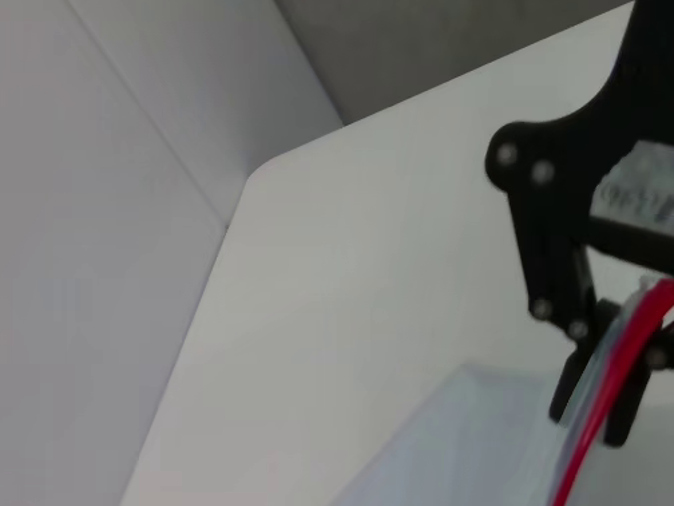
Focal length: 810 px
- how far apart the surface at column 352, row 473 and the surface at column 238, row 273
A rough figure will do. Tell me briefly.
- Around 0.25 m.
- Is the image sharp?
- No, the picture is soft and blurry, especially on the right side.
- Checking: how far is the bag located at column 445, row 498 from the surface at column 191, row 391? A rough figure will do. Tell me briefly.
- They're about 0.23 m apart.
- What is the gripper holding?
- It appears to be holding a pale, thin item with a bright red strip along its edge.
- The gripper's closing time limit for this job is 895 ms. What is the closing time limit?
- The closing time limit is 895 ms.
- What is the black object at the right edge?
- A robot gripper
